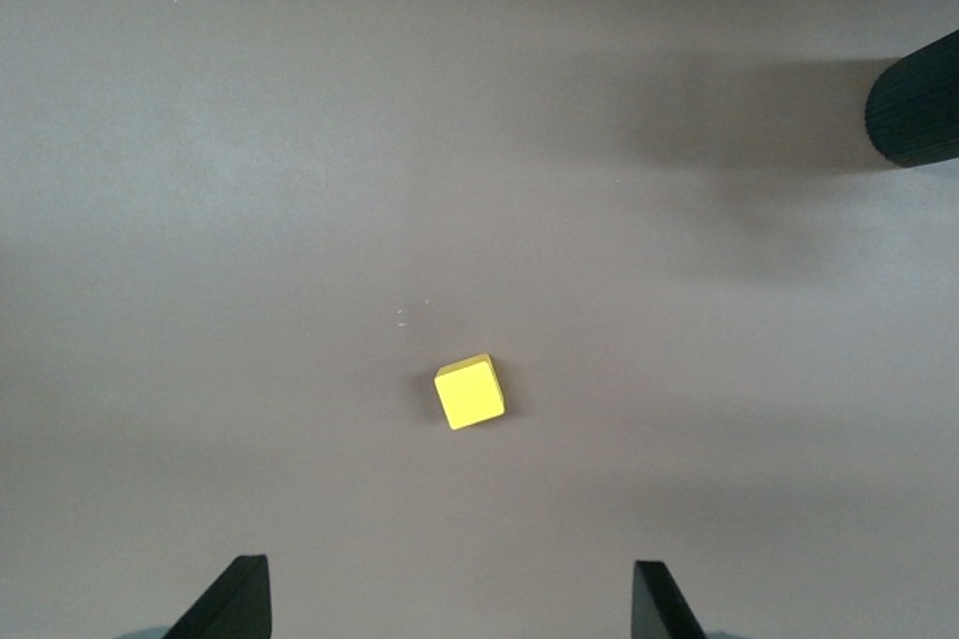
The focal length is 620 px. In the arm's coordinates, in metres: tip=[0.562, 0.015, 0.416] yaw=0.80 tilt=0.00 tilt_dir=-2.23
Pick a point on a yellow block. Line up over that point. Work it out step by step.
Yellow block: pixel (467, 384)
Where the gripper would land: (483, 370)
Error right in the image ≈ -0.014 m
Error up in the image ≈ -0.012 m
Image right, in the arm's axes = (cos(yaw), sin(yaw)) = (cos(0.80), sin(0.80)) = (0.697, 0.717)
Image up, in the arm's axes = (-sin(yaw), cos(yaw)) = (-0.717, 0.697)
Move = error right × image right + error up × image up = -0.014 × (0.697, 0.717) + (-0.012) × (-0.717, 0.697) = (-0.001, -0.018) m
Goal = tip + move = (0.562, 0.015) + (-0.001, -0.018) = (0.561, -0.003) m
Distance to move = √((-0.001)² + (-0.018)²) = 0.018 m
Lined up to begin with (within 0.02 m)? 0.018 < 0.02, so yes
